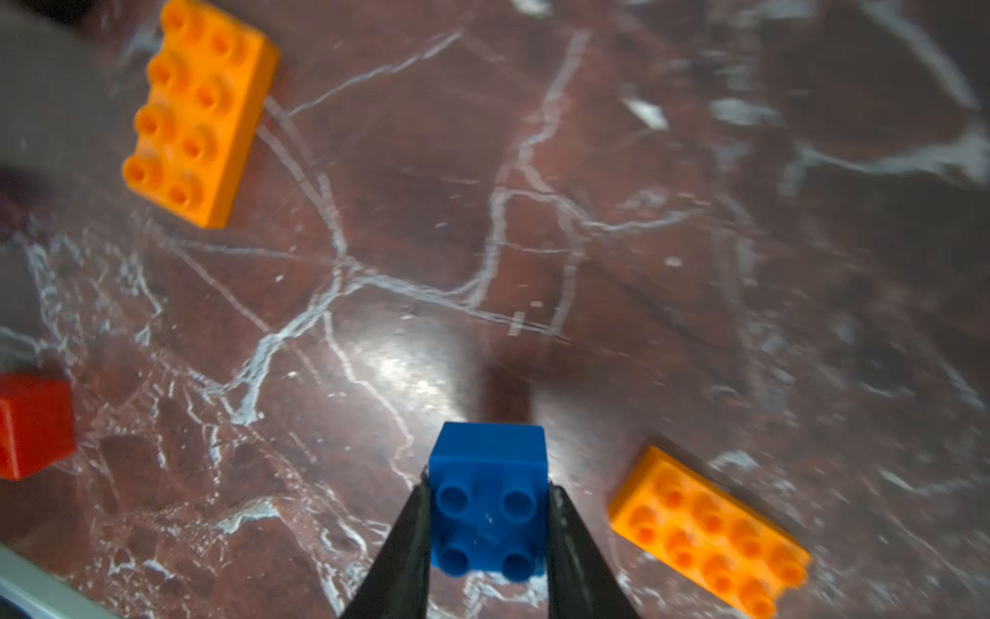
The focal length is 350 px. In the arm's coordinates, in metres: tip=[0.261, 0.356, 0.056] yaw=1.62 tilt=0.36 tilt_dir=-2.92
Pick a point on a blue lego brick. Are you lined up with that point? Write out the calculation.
Blue lego brick: pixel (490, 471)
Going straight down, the gripper lands at: (488, 502)
Error right in the picture: about 0.000 m
Error up in the picture: about 0.010 m
Picture right, in the arm's axes = (cos(yaw), sin(yaw)) = (cos(1.62), sin(1.62)) = (-0.049, 0.999)
Picture up, in the arm's axes = (-sin(yaw), cos(yaw)) = (-0.999, -0.049)
Move = error right * picture right + error up * picture up = 0.000 * (-0.049, 0.999) + 0.010 * (-0.999, -0.049) = (-0.010, 0.000) m
Target = tip + move = (0.261, 0.356) + (-0.010, 0.000) = (0.251, 0.356) m
Length of the move = sqrt((-0.010)^2 + 0.000^2) = 0.010 m
Lined up (within 0.02 m)? 0.010 < 0.02, so yes
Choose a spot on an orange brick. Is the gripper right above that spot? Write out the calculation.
Orange brick: pixel (211, 71)
Going straight down, the gripper lands at: (488, 502)
Error right in the picture: about -0.095 m
Error up in the picture: about 0.120 m
Picture right, in the arm's axes = (cos(yaw), sin(yaw)) = (cos(1.62), sin(1.62)) = (-0.049, 0.999)
Picture up, in the arm's axes = (-sin(yaw), cos(yaw)) = (-0.999, -0.049)
Move = error right * picture right + error up * picture up = -0.095 * (-0.049, 0.999) + 0.120 * (-0.999, -0.049) = (-0.115, -0.101) m
Target = tip + move = (0.261, 0.356) + (-0.115, -0.101) = (0.146, 0.255) m
Length of the move = sqrt((-0.115)^2 + (-0.101)^2) = 0.153 m
Lined up (within 0.02 m)? 0.153 >= 0.02, so no
